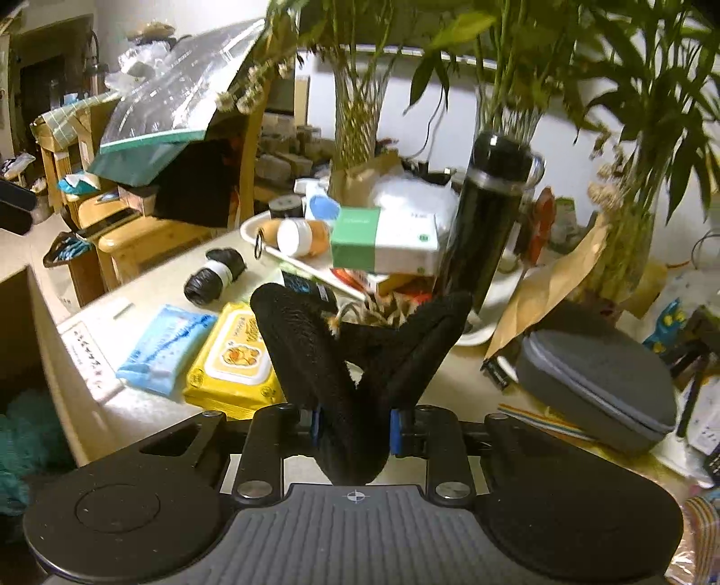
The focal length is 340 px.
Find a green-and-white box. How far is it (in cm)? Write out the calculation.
Pixel: (373, 240)
Edges: (331, 235), (438, 247)
Apparent span = sqrt((438 - 331)**2 + (247 - 235)**2) = 108 px
Actual span ~ 13.1 cm
Depth = focal length * actual span / apparent span = 340 * 13.1 / 108 = 41.2 cm
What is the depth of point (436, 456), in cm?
6.9
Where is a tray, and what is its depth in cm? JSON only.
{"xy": [503, 285], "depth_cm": 50.0}
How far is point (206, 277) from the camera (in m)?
0.401
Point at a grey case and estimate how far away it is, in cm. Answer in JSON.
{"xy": [611, 386], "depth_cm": 25.4}
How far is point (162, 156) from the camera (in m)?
0.578
